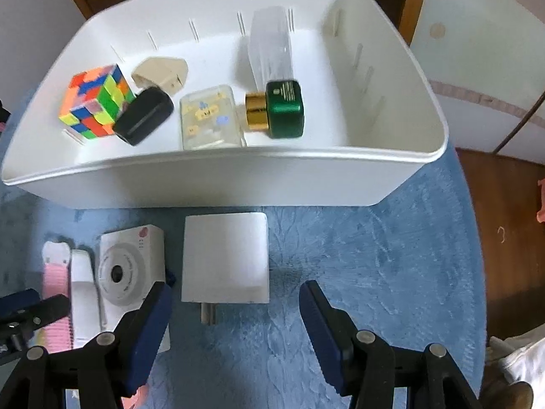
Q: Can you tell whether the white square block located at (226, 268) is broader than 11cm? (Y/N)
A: N
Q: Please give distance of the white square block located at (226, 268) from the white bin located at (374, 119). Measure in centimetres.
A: 15.7cm
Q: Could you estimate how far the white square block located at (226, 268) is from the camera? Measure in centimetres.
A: 14.6cm
